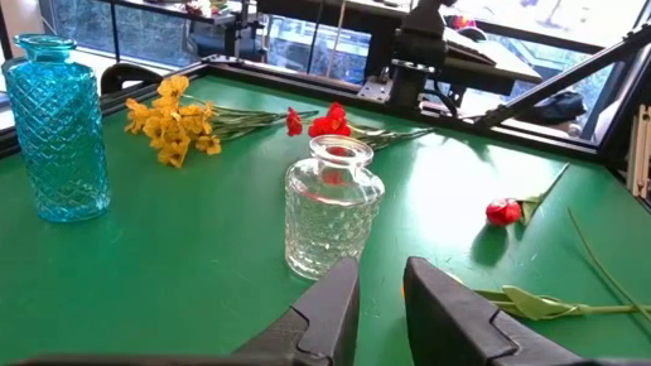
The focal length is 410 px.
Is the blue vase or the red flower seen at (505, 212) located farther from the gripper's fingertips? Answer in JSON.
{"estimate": "red flower"}
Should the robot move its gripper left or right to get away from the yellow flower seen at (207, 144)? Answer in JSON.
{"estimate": "right"}
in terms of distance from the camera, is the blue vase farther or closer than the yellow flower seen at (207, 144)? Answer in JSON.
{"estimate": "closer"}
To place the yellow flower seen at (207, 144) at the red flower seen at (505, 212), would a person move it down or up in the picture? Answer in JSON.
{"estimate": "down"}
